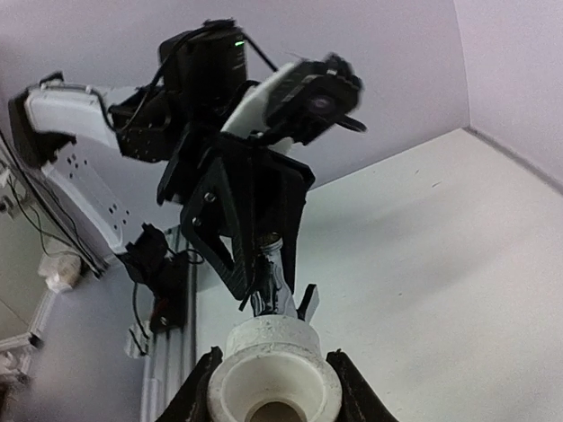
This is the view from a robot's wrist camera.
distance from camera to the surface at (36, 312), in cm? 70.4 cm
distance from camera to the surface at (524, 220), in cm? 41.4 cm
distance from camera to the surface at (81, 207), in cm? 41.8 cm
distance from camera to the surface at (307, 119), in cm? 17.2 cm
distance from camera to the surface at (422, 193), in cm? 56.2 cm
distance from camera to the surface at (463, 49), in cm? 59.1 cm
